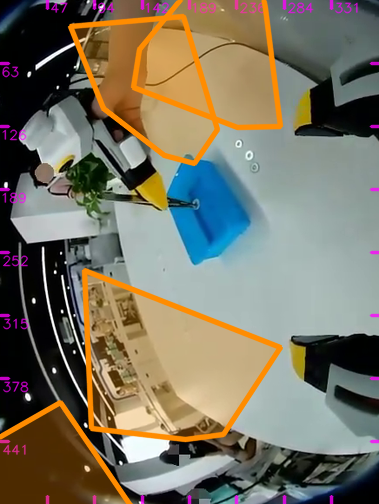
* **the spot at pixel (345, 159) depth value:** 13.0 centimeters.
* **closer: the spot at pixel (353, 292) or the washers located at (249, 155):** The spot at pixel (353, 292).
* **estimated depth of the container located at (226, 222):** 24.6 centimeters.
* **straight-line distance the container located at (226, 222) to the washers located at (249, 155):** 11.7 centimeters.
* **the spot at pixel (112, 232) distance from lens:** 259.5 centimeters.
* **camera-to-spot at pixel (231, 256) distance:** 32.3 centimeters.
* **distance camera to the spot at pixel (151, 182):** 19.3 centimeters.
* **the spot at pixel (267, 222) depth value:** 24.6 centimeters.
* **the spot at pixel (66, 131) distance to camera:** 11.9 centimeters.
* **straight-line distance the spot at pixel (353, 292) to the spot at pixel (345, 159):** 15.9 centimeters.
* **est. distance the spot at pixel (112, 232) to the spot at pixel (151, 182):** 265.9 centimeters.
